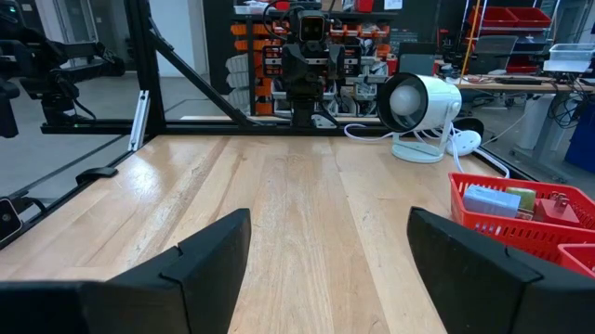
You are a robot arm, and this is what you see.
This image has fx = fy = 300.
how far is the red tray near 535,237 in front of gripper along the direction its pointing 0.167 meters ahead.
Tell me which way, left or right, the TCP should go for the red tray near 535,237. Right, no doubt.
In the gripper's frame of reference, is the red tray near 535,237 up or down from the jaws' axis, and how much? You'd move 0.120 meters down.
